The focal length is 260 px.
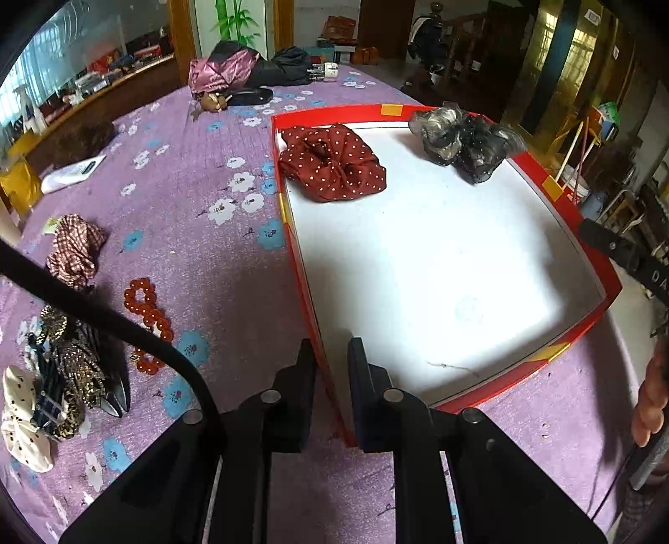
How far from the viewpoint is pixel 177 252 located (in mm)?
159

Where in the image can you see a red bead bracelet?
(146, 310)

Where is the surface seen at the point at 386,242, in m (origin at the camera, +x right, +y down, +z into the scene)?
(0.035, -0.024, 0.161)

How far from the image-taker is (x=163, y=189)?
0.19 metres

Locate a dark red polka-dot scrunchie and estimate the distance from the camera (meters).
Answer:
[330, 163], 0.157 meters

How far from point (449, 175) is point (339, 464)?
0.23 m

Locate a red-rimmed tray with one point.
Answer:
(556, 197)

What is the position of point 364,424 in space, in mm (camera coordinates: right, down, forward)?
(10, 45, 71)

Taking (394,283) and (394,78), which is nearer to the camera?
(394,283)

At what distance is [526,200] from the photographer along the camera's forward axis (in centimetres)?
19.3

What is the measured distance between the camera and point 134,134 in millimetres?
266

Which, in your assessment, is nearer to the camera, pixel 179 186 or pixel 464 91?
pixel 179 186

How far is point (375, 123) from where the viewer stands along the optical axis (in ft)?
0.76

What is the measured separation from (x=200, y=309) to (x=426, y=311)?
133mm

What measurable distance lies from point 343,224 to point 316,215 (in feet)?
0.07

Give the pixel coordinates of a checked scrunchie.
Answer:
[73, 249]

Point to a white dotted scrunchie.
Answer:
[21,423]

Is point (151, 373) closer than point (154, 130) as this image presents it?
Yes

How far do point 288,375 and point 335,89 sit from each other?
40.8 cm

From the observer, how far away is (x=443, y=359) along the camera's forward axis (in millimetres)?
126

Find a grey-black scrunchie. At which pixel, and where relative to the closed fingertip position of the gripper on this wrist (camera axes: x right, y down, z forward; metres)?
(464, 138), offset (0.114, -0.156, 0.044)

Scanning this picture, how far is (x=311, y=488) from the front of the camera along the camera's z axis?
93 mm

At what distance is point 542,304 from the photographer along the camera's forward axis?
0.460 feet
